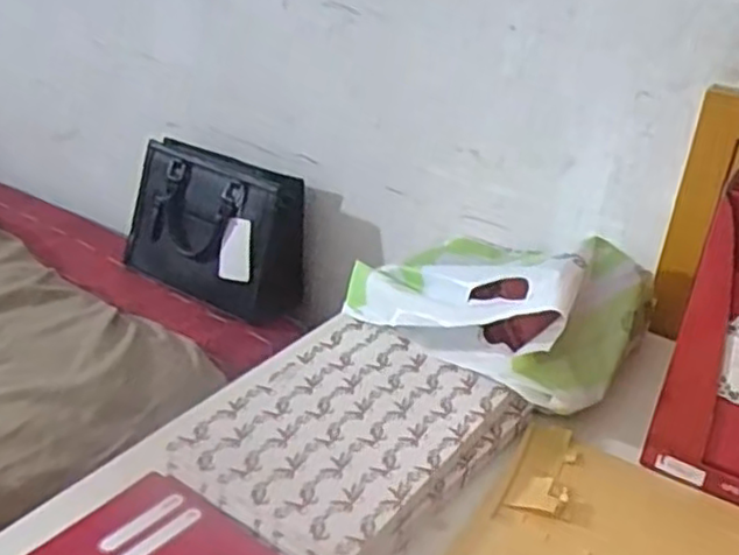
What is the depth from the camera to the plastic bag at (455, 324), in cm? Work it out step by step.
Opposite edges: (356, 260), (610, 383)
Real size across the view ≈ 26.9 cm
Apparent size = √((610 - 356)² + (383 - 260)²) = 282 px
Focal length ≈ 780 px
Depth = focal length × real size / apparent size = 780 × 26.9 / 282 = 74.4 cm
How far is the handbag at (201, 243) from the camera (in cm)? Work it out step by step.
Opposite edges: (133, 210), (302, 262)
Real size across the view ≈ 25.4 cm
Apparent size = √((302 - 133)² + (262 - 210)²) = 177 px
Depth = focal length × real size / apparent size = 780 × 25.4 / 177 = 111.9 cm
